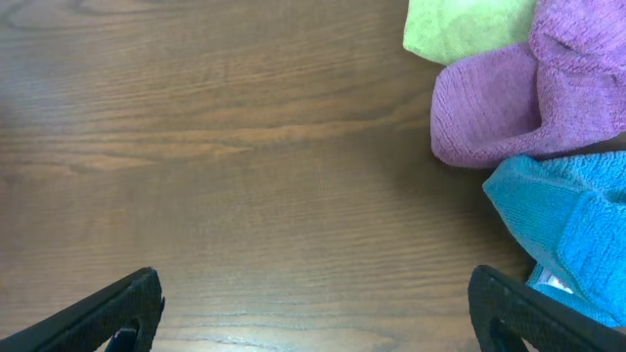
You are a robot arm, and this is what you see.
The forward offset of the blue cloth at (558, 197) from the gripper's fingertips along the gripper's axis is 10.1 cm.
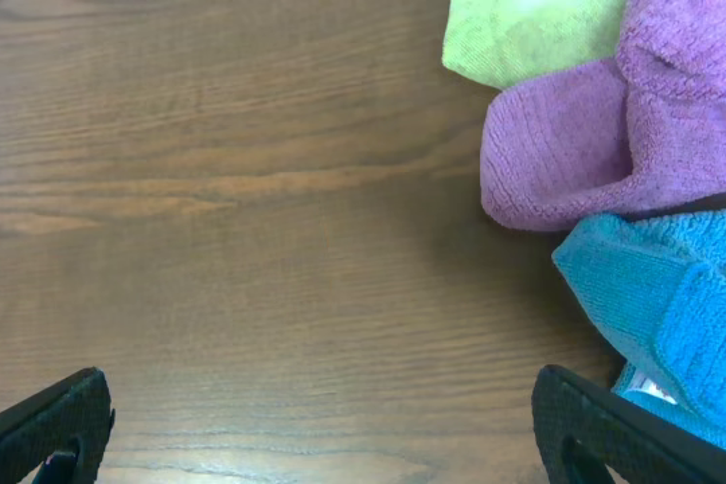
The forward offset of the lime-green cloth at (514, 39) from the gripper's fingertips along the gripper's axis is 24.8 cm.
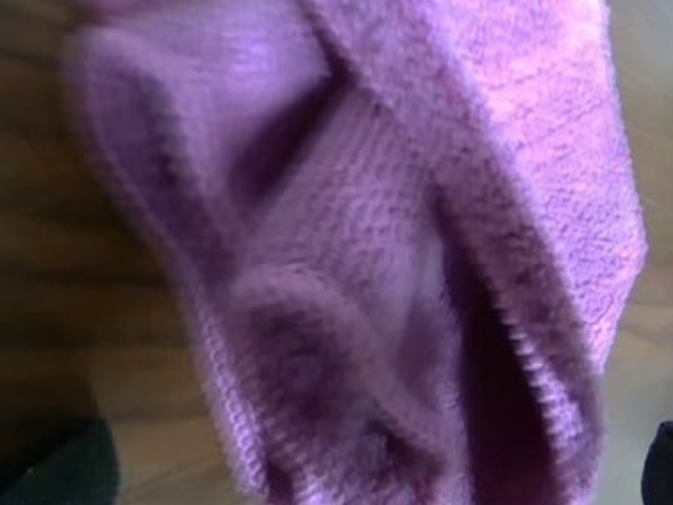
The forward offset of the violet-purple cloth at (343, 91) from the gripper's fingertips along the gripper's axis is 2.0 cm.
